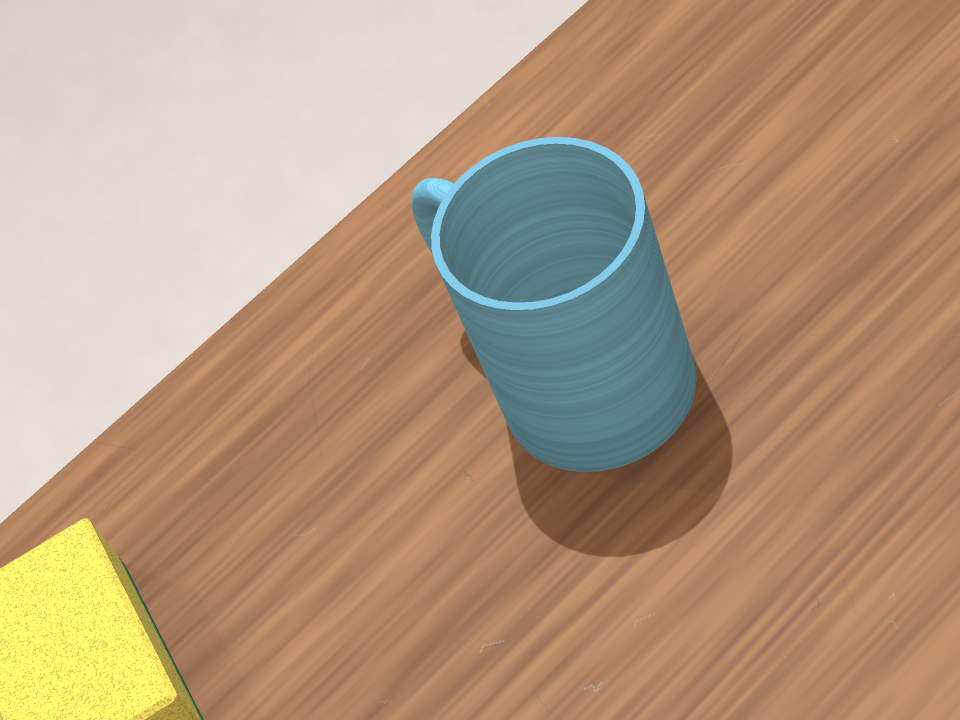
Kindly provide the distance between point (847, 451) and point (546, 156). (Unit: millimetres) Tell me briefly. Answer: About 148 mm apart.
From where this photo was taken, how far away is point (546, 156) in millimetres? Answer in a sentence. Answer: I'd estimate 700 mm.
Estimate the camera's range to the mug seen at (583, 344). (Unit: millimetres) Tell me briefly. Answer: Around 673 mm.
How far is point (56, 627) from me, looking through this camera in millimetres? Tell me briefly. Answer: About 712 mm from the camera.
